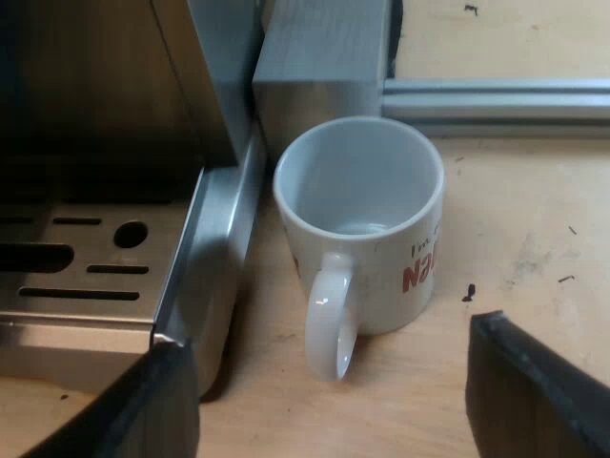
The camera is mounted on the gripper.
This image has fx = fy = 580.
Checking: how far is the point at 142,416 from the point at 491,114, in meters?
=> Looks like 0.361 m.
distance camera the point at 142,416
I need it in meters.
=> The point at 142,416 sits about 0.085 m away.
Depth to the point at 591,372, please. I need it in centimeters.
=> I'd say 30.4 cm.
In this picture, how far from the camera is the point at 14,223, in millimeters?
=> I'd estimate 334 mm.
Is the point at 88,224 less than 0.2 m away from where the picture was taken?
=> Nope
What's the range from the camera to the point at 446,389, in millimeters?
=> Looks like 307 mm.
